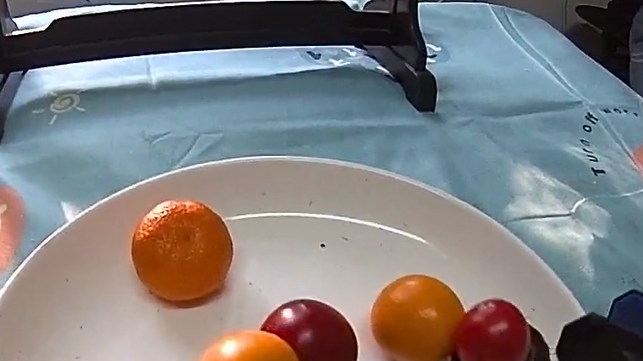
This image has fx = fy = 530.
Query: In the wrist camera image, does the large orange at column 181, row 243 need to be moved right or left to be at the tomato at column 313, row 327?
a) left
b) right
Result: b) right
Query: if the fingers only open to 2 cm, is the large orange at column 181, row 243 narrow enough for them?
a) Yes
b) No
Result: b) No
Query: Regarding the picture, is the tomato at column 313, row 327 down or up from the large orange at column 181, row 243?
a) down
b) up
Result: a) down
